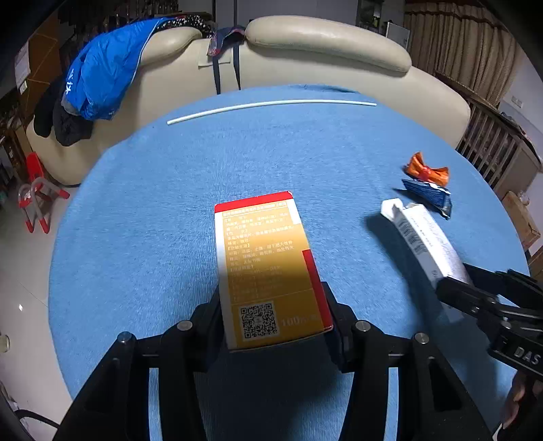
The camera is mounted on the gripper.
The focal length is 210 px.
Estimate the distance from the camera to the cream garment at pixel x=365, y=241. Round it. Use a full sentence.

I don't see the cream garment anywhere in the frame.

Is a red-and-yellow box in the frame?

yes

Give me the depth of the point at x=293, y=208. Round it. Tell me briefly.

Approximately 0.11m.

